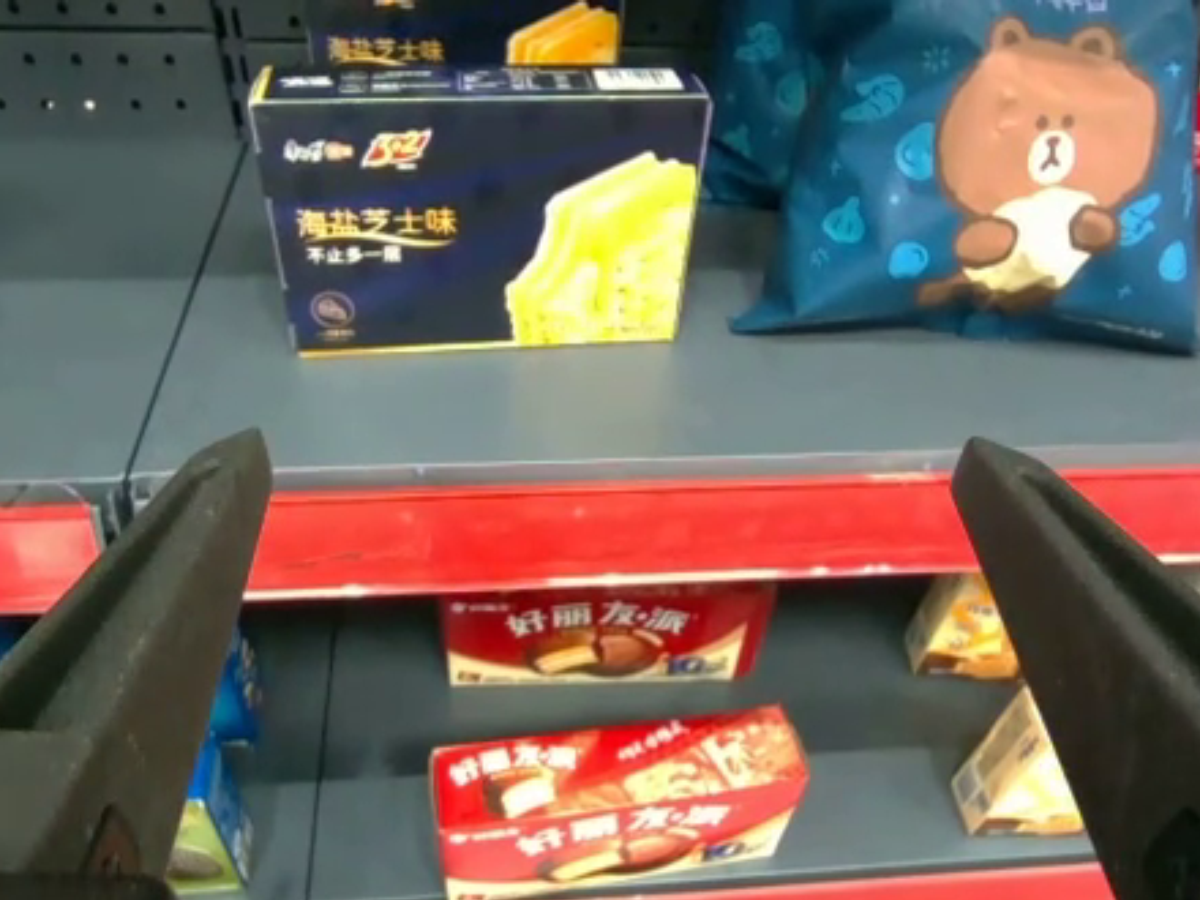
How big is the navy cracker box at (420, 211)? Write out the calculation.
Actual span ≈ 16.4 cm
Edge pixels: (268, 211), (694, 211)
Apparent span = 694 − 268 = 426 px
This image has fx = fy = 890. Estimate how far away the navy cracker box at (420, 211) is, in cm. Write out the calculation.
Distance from the camera = focal length × actual span / apparent span = 890 × 16.4 / 426 = 34.3 cm
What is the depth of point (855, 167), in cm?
36.0
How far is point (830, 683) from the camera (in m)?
0.763
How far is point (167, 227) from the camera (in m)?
0.447
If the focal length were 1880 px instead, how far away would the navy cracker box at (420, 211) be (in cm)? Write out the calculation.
Distance from the camera = focal length × actual span / apparent span = 1880 × 16.4 / 426 = 72.4 cm
